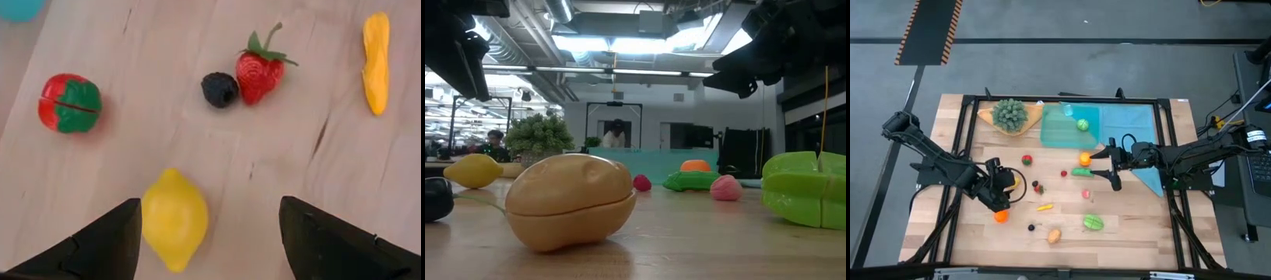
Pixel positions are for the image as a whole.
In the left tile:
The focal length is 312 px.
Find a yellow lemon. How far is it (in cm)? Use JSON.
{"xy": [173, 218], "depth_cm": 18.2}
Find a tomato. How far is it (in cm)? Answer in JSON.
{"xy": [69, 102], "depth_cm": 20.5}
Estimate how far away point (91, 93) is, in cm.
21.0
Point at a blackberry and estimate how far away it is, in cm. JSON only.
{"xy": [220, 90], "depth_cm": 21.1}
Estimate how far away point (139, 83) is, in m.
0.241
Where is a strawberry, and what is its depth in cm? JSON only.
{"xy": [259, 68], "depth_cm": 20.0}
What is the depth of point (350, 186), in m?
0.206
